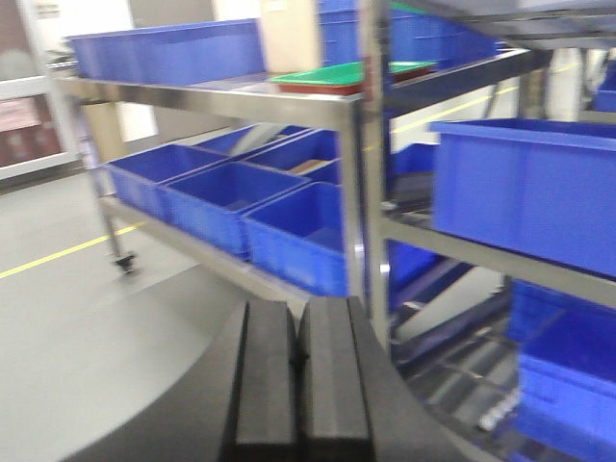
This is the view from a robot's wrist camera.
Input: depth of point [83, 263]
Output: 2.29 meters
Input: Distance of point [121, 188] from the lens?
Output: 1.86 meters
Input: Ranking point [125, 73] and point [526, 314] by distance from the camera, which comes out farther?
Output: point [125, 73]
